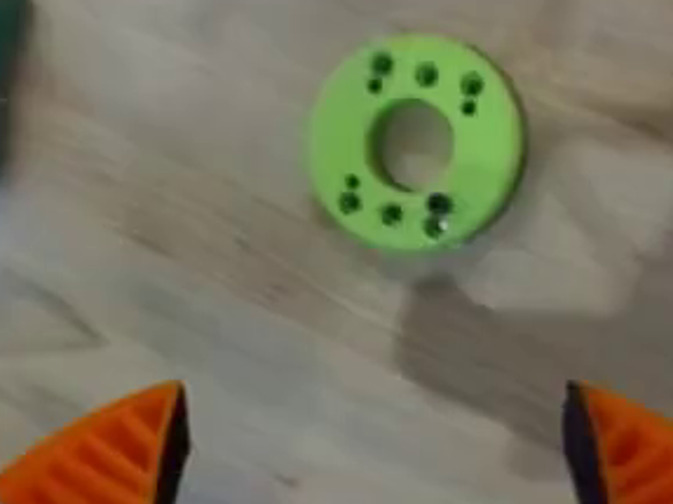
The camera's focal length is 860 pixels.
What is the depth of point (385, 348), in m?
0.39
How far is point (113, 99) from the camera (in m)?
0.40
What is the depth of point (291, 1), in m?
0.37
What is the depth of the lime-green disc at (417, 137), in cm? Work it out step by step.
Actual span ≈ 8.7 cm
Edge pixels: (417, 36), (417, 254)
Span in the image = 254 - 36 = 218 px
Depth = focal length · actual span / span in the image = 860 · 8.7 / 218 = 34.3 cm
